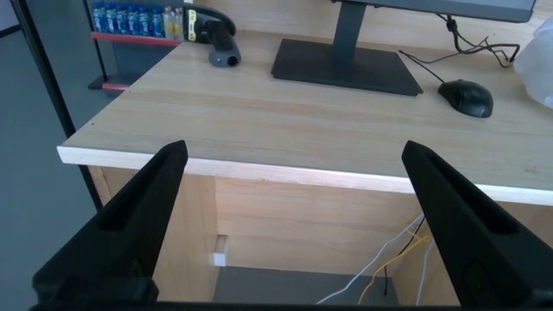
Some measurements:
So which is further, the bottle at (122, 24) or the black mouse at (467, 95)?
The bottle.
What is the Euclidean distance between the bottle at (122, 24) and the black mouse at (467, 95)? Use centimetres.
Around 149.6 cm.
